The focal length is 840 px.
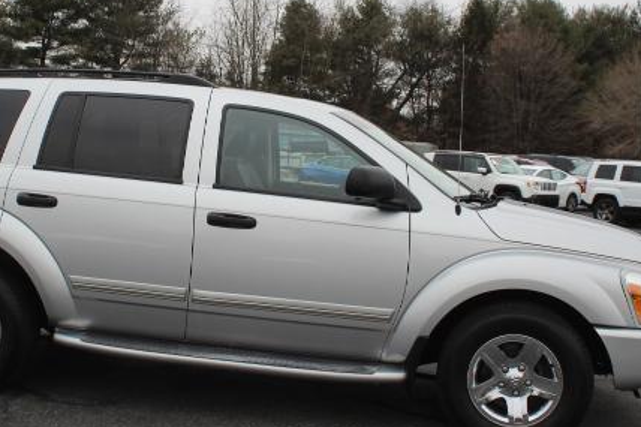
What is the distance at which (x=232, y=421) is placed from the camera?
461cm

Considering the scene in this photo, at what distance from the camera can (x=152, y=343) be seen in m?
4.59

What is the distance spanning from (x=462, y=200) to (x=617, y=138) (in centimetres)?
4781

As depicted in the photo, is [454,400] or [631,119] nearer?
[454,400]

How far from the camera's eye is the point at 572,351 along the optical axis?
4.35 meters

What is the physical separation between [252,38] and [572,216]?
42463 mm

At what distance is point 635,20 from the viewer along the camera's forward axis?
65.8 metres

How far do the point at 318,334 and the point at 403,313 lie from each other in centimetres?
46

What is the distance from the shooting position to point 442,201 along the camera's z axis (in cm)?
455

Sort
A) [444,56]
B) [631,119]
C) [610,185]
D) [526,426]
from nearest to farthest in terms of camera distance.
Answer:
[526,426] → [610,185] → [631,119] → [444,56]

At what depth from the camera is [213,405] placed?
4.88 metres

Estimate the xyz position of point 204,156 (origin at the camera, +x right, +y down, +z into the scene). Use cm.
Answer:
(-64, -31, 460)

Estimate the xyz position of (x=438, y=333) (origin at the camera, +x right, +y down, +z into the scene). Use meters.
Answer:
(0.63, 0.64, 4.63)

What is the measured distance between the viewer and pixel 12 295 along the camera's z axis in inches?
182

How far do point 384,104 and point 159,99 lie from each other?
51.2 metres

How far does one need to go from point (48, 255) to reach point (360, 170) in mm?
1786

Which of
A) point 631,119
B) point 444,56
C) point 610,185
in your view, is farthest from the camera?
point 444,56

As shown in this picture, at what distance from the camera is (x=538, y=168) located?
25978 millimetres

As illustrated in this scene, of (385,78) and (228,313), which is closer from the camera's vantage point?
(228,313)

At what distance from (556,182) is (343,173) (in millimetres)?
22044

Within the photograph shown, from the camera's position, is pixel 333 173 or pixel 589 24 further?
pixel 589 24

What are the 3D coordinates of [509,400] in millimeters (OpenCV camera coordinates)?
(955, 947, 4427)

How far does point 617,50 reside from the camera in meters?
62.5
